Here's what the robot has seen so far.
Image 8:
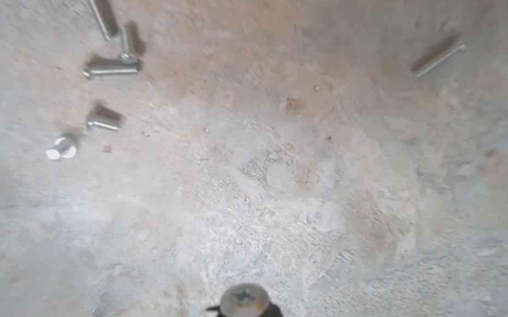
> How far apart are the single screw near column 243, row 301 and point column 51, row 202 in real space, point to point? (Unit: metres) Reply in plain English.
Around 0.127 metres.
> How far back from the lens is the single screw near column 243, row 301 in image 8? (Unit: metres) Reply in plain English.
Around 0.096 metres.
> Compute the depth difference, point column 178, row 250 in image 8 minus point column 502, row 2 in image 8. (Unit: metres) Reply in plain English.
Just about 0.036 metres.
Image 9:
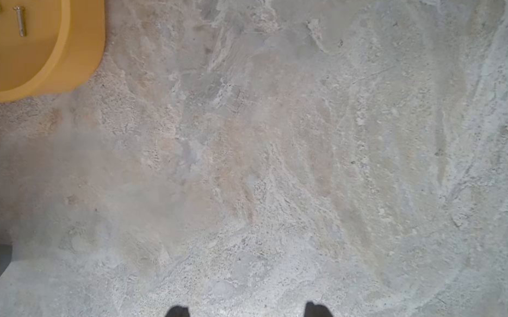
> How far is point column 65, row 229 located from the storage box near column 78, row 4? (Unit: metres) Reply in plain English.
Approximately 0.167 metres.
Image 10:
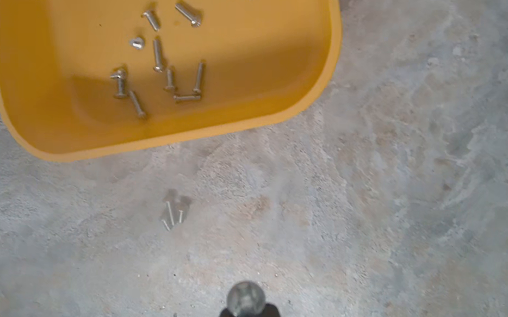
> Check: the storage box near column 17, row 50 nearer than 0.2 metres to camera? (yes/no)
no
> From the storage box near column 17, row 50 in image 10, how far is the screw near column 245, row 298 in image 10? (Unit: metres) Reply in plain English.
Estimated: 0.284 metres.
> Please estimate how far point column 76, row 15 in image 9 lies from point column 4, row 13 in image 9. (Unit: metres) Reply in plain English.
Just about 0.122 metres.
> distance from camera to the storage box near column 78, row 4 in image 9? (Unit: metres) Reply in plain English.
Its depth is about 0.223 metres.
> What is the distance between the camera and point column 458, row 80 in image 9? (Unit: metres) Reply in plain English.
That's 0.245 metres.
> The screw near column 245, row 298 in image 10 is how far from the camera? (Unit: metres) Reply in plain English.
Maybe 0.095 metres.
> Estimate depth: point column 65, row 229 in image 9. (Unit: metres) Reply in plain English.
About 0.299 metres.
